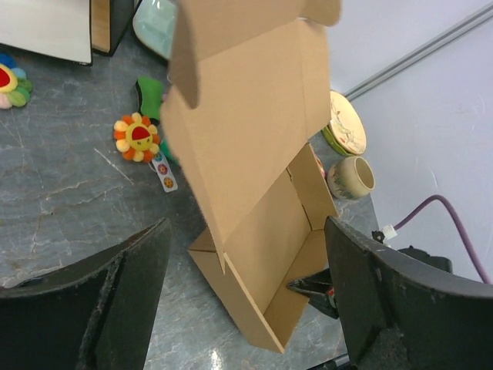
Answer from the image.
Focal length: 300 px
Along the direction of approach, how far does the paper box seen at (245, 105) lie ahead of the tips?

Approx. 7.0 inches

Can you confirm the jaws are lined up with the paper box seen at (245, 105) to within 1.1 inches?

Nope

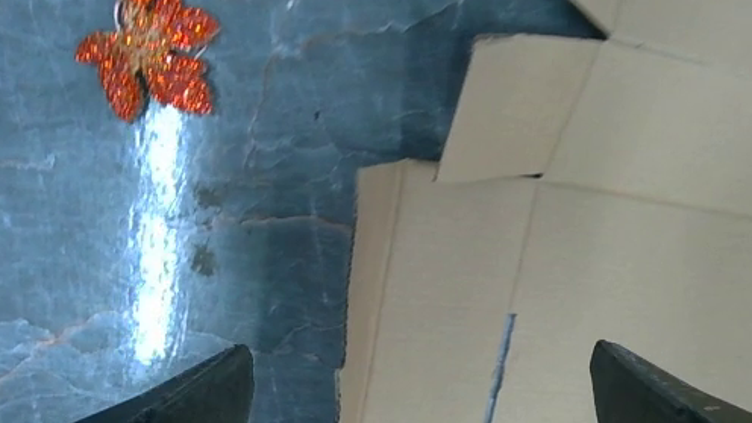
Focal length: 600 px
Along the direction of approach, how far does the box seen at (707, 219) lie ahead of the tips?

Approx. 4.7 inches

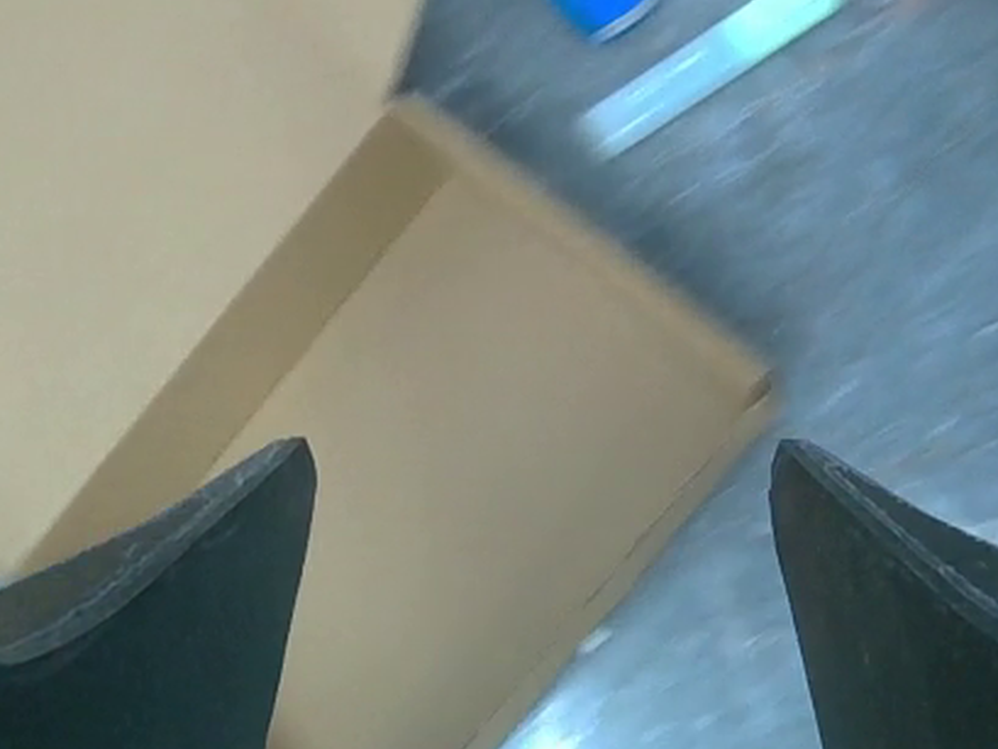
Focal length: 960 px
Along the direction of approach, how far does the paper box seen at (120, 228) lie ahead of the tips?

Approx. 8.0 inches

